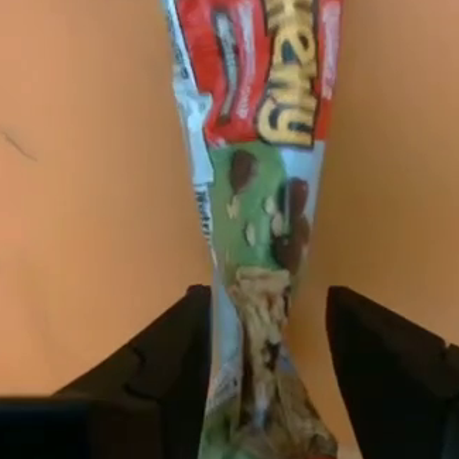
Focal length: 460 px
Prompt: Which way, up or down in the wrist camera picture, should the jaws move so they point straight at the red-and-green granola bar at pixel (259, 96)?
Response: up

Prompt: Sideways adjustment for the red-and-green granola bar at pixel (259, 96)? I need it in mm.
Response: left 5 mm

